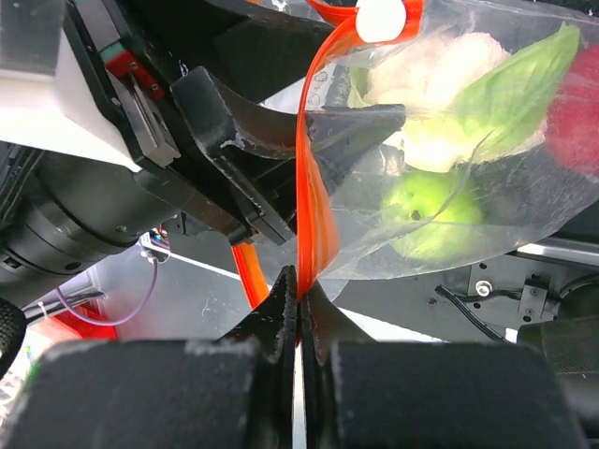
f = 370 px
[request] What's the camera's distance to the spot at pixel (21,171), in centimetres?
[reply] 12.3 cm
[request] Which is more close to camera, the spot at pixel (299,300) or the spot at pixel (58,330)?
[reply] the spot at pixel (299,300)
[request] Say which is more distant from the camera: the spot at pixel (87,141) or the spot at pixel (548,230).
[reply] the spot at pixel (548,230)
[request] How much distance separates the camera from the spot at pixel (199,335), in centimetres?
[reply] 64.5 cm
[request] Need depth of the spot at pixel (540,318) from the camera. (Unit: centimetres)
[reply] 30.5 cm
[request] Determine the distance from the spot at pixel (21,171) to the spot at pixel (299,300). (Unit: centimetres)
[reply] 10.4 cm
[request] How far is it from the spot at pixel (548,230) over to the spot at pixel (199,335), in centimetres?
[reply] 55.2 cm
